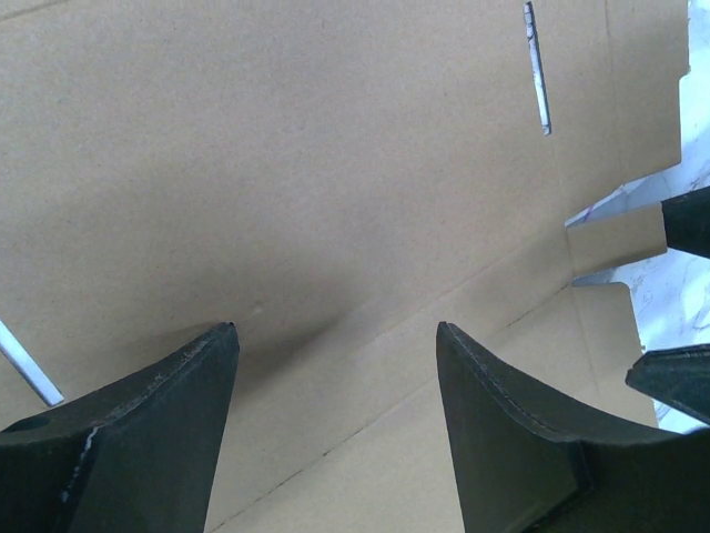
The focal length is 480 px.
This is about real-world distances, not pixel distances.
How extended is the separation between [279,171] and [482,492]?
0.10 meters

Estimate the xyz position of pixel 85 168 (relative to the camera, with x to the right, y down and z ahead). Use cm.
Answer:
(-7.0, -2.6, 12.5)

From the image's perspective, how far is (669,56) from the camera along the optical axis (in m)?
0.21

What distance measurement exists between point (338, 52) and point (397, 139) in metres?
0.03

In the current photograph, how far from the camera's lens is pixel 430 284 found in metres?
0.19

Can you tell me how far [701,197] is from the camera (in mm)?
196

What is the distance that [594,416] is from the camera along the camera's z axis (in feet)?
0.25

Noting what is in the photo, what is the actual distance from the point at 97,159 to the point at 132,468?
83mm

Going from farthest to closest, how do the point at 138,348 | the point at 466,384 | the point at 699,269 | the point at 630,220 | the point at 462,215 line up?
the point at 699,269, the point at 630,220, the point at 462,215, the point at 138,348, the point at 466,384

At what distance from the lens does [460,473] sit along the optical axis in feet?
0.37

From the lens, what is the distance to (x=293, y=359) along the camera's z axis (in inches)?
6.60

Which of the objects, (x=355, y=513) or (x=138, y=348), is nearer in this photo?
(x=138, y=348)

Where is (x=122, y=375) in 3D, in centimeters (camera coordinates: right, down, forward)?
(-6.9, 3.3, 14.3)

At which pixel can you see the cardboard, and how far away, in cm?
(272,167), 14.7 cm

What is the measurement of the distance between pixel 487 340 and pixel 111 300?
0.485 feet

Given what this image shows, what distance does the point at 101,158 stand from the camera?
12.6cm

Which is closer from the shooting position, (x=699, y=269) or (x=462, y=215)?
(x=462, y=215)

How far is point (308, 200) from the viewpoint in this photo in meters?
0.15
